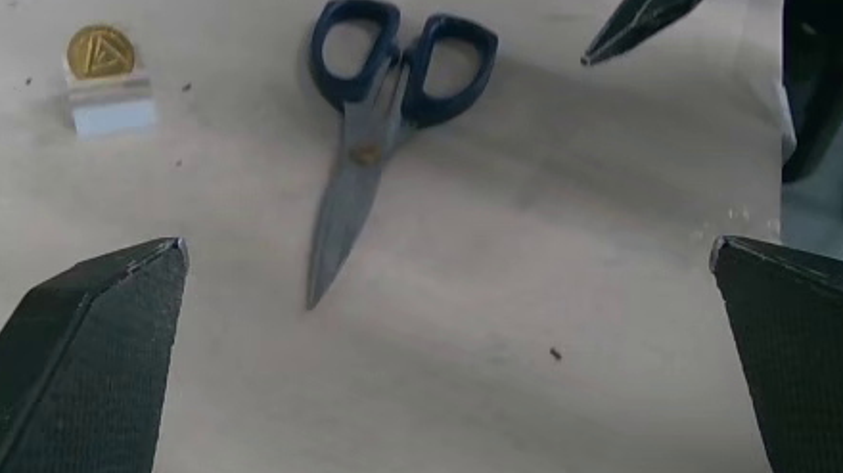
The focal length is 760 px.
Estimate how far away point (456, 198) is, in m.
0.274
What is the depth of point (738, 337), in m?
0.095
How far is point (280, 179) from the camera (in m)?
0.271
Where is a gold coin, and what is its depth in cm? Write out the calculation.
Pixel: (98, 54)
Edges: (68, 51), (133, 51)
Size in pixels = 133 - 68 = 65 px
Actual size ≈ 2.3 cm
Depth = focal length × actual size / size in pixels = 760 × 2.3 / 65 = 26.9 cm
